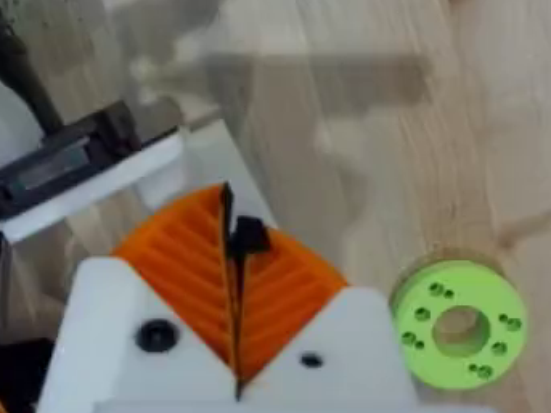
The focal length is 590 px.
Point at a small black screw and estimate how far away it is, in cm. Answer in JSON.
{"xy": [159, 333], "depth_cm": 14.3}
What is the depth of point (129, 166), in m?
0.205
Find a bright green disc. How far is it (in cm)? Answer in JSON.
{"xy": [455, 290], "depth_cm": 38.3}
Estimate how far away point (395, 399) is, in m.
0.129
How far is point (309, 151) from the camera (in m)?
0.388
